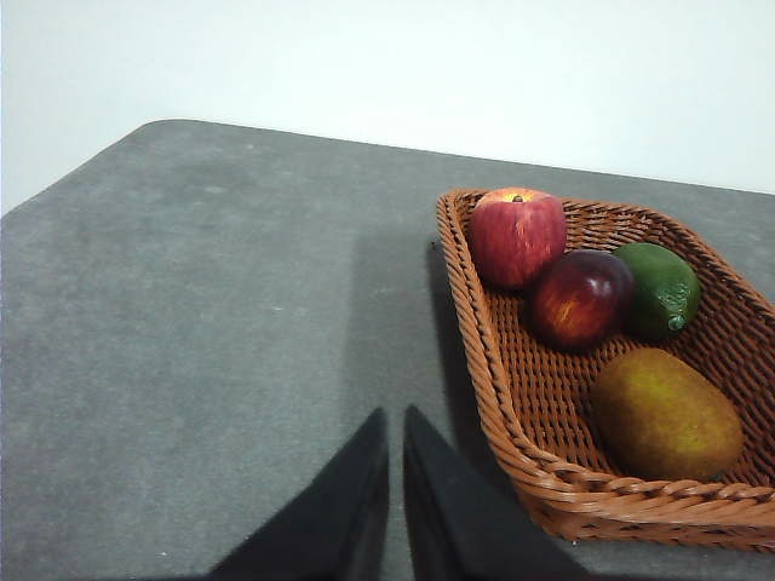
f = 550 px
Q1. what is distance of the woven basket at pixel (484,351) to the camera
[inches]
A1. 10.1 in.

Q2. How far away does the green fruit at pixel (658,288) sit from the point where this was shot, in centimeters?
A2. 34.7 cm.

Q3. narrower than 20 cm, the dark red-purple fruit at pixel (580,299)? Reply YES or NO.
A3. YES.

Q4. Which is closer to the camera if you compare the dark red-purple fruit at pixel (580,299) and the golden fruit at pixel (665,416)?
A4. The golden fruit.

